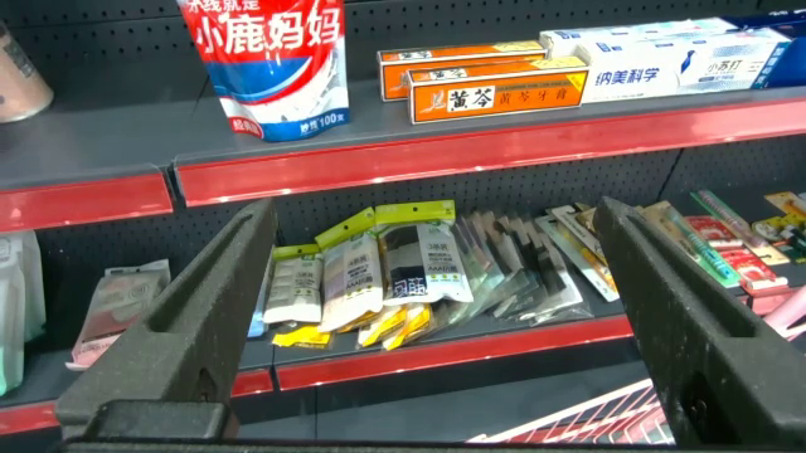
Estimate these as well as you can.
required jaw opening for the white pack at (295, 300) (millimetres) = 86
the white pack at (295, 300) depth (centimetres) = 71.4
